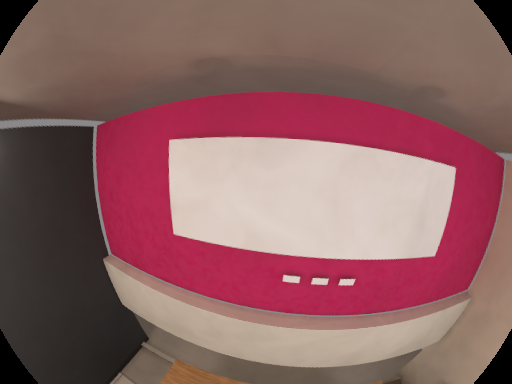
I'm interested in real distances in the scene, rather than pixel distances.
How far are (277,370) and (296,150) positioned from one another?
2.229 m

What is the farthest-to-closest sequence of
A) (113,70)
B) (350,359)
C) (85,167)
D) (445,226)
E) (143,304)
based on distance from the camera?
(143,304), (85,167), (350,359), (445,226), (113,70)

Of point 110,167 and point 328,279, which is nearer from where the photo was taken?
point 328,279

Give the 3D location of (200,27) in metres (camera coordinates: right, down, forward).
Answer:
(-0.161, -0.477, 0.328)

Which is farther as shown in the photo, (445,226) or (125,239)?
(125,239)

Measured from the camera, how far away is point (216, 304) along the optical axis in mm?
867

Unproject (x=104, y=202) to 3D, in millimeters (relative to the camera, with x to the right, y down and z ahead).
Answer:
(-1187, 82, 1006)

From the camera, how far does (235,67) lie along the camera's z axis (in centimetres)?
61.5

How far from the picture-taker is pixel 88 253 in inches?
34.70

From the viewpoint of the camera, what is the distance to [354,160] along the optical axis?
58.3 centimetres

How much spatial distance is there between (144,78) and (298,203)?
928mm

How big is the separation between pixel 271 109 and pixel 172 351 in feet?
8.443

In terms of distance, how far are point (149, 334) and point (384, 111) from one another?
3.071 metres

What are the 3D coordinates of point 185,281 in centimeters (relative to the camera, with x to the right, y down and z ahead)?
(-44.1, 56.0, 93.4)

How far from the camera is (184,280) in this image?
0.934 m

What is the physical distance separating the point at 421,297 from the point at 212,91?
74.48 inches

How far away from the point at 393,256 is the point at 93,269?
2058mm

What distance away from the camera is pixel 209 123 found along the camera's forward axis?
71.0cm

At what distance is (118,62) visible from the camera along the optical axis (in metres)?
0.396

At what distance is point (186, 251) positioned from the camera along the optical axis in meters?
0.875

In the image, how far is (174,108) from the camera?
28.81 inches

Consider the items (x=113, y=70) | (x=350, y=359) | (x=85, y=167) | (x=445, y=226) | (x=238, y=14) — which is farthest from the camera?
(x=85, y=167)

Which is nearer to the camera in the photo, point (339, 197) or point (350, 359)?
point (339, 197)
